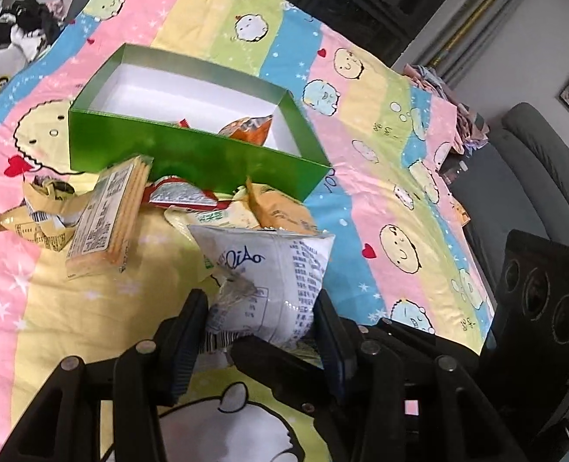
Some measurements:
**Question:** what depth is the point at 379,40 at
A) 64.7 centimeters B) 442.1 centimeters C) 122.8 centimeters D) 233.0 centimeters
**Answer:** C

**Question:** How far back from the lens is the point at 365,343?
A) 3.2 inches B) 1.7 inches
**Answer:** A

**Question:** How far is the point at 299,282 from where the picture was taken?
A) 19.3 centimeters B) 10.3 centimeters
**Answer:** B

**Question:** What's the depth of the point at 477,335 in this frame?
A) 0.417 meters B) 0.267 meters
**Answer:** A

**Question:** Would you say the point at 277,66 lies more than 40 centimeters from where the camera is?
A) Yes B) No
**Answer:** A

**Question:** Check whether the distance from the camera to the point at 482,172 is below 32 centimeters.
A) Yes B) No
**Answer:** B

